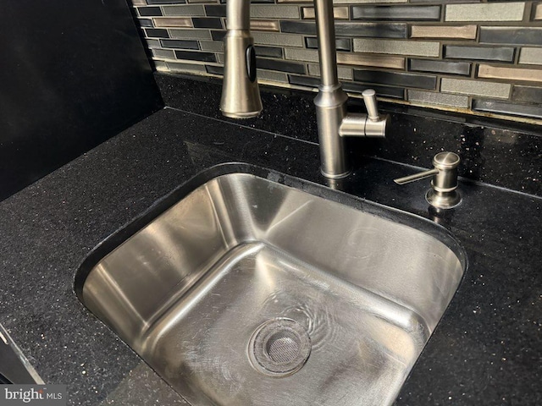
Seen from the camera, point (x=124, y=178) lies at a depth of 112.9 centimetres.
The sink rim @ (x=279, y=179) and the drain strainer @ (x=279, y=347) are 28.2 centimetres apart.
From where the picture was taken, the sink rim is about 104.8 centimetres away.
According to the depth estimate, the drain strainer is 98.9 centimetres from the camera.
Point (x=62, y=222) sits 103.4 centimetres from the camera.
